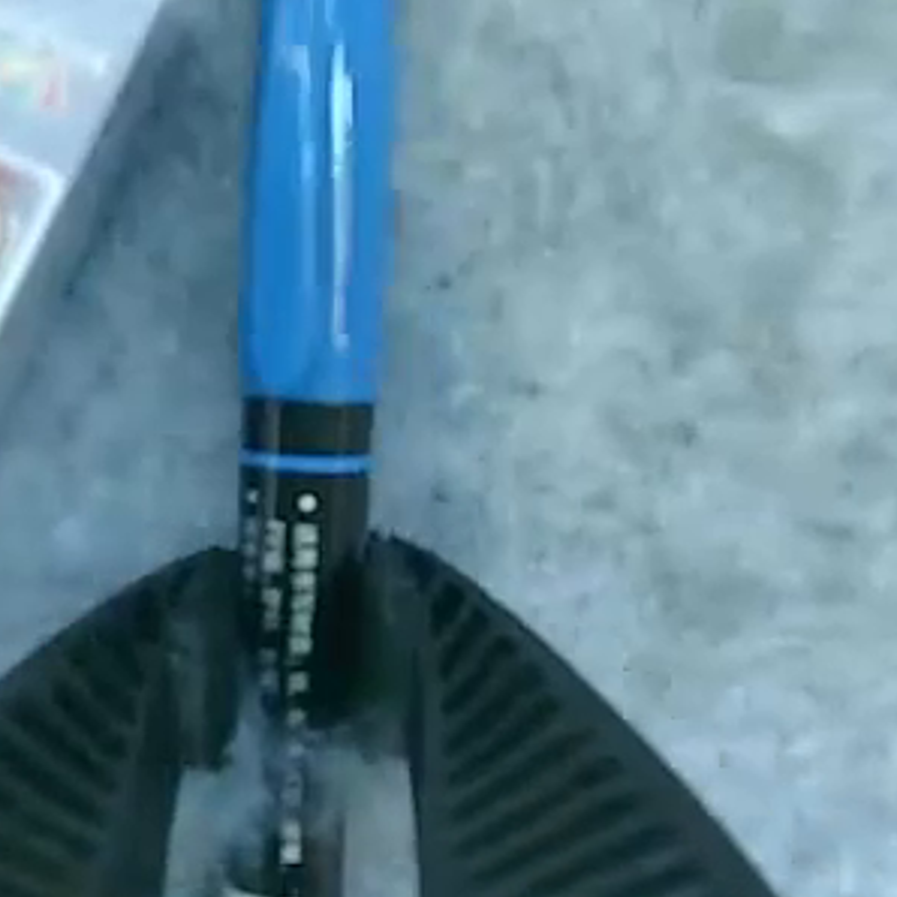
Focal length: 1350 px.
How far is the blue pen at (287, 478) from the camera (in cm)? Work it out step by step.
Real span ~ 1.2 cm
Edge pixels: (242, 476), (368, 482)
Apparent span = sqrt((368 - 242)**2 + (482 - 476)**2) = 126 px
Distance = focal length * real span / apparent span = 1350 * 1.2 / 126 = 12.9 cm
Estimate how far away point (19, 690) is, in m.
0.11
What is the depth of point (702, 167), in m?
0.13
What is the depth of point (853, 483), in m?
0.13
